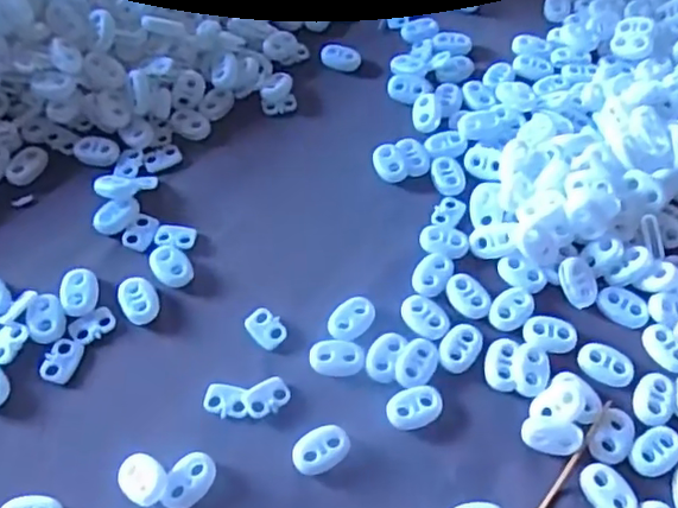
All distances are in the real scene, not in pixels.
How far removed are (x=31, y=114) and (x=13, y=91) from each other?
0.052ft

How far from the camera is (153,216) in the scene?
0.327m

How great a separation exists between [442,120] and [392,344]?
0.131 m

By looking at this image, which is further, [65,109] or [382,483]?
[65,109]

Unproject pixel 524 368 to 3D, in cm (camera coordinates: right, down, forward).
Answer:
(7.6, 4.7, 28.1)

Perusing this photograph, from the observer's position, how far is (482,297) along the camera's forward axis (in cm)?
30.0

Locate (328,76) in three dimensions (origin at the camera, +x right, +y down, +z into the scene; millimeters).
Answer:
(-6, -97, 378)

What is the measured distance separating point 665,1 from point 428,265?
0.221m

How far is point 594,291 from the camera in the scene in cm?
30.2

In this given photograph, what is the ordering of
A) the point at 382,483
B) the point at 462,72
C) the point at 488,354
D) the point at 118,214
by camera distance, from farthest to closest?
1. the point at 462,72
2. the point at 118,214
3. the point at 488,354
4. the point at 382,483

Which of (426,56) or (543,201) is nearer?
(543,201)

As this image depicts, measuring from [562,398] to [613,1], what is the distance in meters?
0.248

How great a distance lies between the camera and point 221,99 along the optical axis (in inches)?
14.29

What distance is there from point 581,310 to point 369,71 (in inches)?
6.83

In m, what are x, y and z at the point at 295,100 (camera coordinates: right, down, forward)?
(-0.023, -0.082, 0.368)

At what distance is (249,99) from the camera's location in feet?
1.200

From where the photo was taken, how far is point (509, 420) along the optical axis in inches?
10.77

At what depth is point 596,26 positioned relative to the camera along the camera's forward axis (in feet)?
1.264

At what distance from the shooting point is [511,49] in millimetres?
387

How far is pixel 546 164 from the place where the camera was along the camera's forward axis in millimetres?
323

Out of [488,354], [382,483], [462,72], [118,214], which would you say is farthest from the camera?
[462,72]

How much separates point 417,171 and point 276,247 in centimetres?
8.0

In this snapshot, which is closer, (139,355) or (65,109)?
(139,355)
